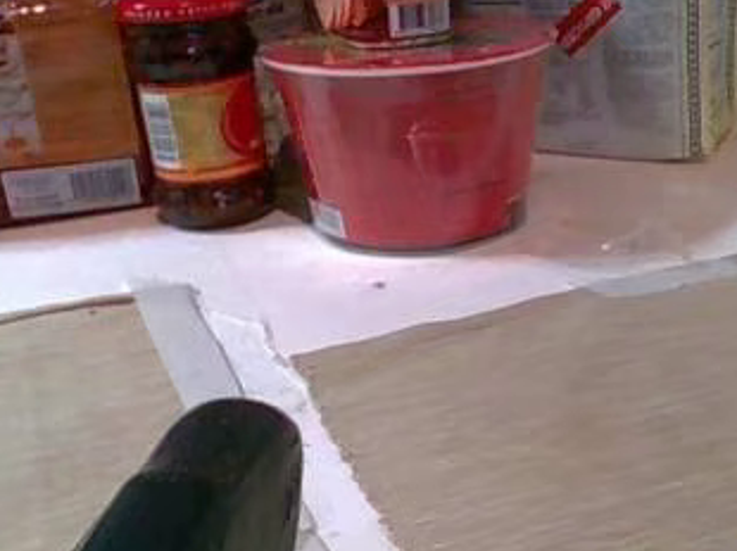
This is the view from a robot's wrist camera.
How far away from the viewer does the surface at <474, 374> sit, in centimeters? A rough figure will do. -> 33
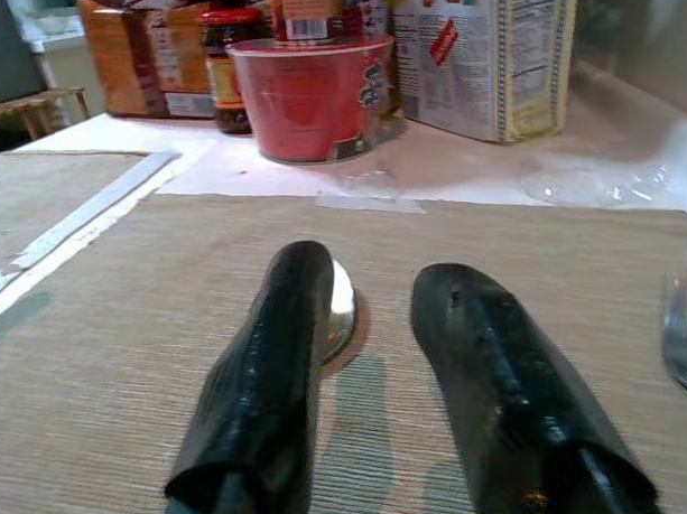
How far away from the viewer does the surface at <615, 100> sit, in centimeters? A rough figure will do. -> 40
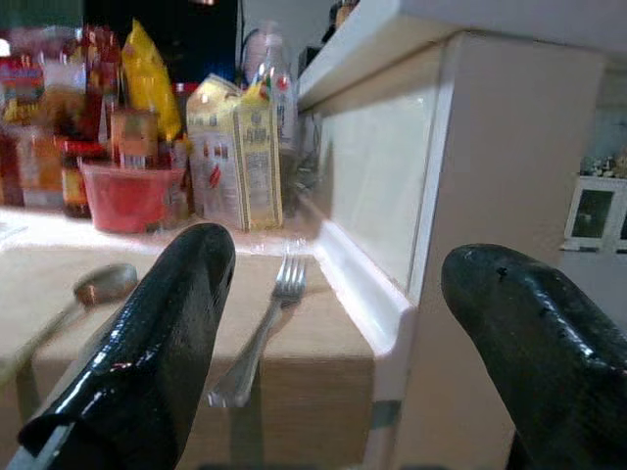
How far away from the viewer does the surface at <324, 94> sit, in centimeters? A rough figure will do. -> 56
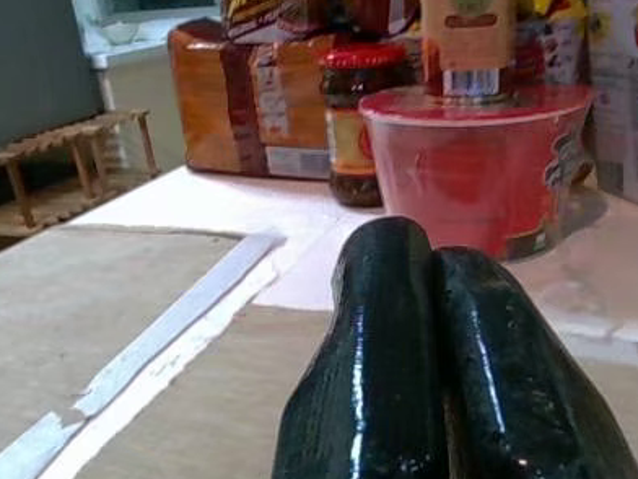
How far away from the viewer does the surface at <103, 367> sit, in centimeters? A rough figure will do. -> 30
